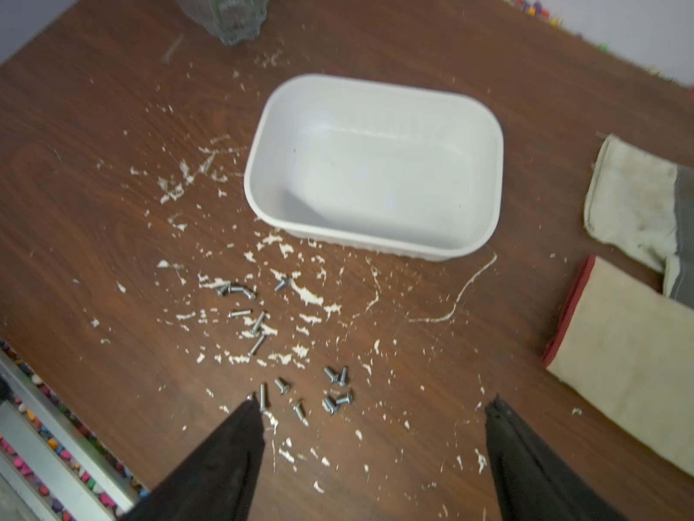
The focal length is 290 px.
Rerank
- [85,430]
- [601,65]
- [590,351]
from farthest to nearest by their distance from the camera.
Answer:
[601,65] > [85,430] > [590,351]

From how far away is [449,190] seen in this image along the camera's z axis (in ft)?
1.10

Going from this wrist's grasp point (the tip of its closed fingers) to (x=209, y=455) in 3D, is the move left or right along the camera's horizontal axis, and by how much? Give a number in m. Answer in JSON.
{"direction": "left", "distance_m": 0.043}

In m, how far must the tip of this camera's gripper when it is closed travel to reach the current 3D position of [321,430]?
0.22

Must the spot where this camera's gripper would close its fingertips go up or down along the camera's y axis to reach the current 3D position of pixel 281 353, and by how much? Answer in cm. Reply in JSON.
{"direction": "down", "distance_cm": 4.1}

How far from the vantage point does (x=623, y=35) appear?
34.2 cm

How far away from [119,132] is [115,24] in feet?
0.57

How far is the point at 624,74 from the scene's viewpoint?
0.36 meters

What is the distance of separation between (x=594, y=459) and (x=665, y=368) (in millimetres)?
108

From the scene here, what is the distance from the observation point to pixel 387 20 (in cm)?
40.7

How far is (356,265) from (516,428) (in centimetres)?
25.2

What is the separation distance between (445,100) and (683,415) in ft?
1.19

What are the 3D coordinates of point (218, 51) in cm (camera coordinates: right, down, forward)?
(-17.5, -26.8, 41.2)

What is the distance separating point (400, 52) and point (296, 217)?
0.26m

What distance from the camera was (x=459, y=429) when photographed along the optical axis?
0.916ft

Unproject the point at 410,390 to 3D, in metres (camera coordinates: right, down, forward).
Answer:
(0.065, 0.122, 0.291)

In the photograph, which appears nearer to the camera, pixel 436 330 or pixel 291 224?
pixel 291 224

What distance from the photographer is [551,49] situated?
374mm

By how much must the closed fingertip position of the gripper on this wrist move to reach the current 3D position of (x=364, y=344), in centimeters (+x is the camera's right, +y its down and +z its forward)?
(1.0, 3.2, 21.0)

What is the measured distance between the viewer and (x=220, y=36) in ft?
1.30

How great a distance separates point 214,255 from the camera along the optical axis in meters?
0.34

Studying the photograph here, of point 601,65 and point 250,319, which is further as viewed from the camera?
point 601,65

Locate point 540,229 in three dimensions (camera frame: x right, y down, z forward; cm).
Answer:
(22.3, -3.3, 31.6)

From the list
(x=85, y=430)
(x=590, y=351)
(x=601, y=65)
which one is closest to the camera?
(x=590, y=351)

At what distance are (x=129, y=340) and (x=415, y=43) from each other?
0.49 m

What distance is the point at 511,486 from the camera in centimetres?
7.3

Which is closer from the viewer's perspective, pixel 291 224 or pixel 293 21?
pixel 291 224
